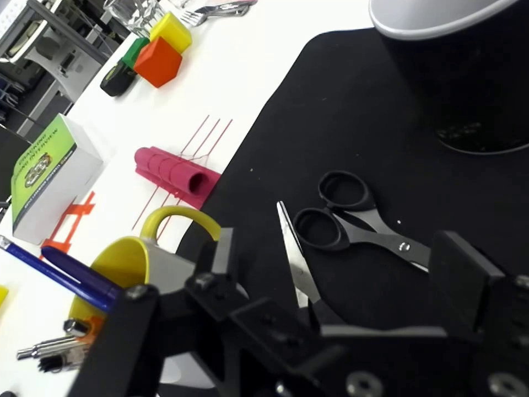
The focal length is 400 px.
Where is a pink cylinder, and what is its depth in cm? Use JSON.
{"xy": [173, 169], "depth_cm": 42.5}
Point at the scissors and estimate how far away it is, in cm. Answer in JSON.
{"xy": [342, 183], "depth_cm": 29.8}
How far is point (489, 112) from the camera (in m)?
0.211
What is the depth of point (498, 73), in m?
0.187
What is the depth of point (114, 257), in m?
0.275
